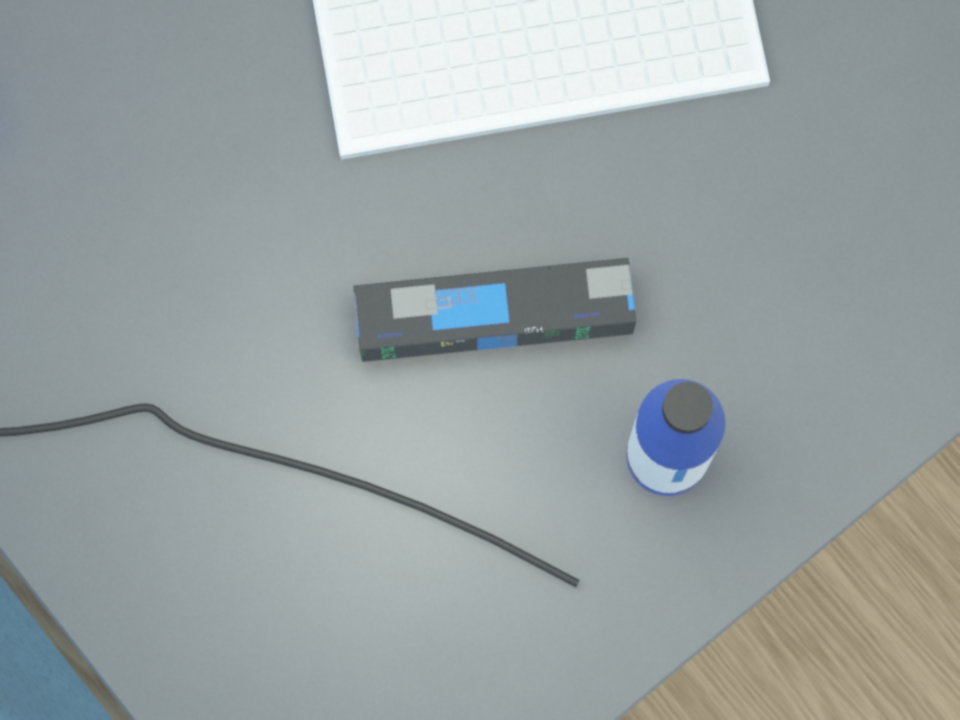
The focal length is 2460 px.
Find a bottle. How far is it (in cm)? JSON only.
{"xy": [675, 437], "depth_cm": 150.5}
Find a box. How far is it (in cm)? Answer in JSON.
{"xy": [494, 309], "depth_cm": 163.7}
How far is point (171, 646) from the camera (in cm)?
163.0
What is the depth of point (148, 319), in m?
1.676
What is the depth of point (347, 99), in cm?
169.1
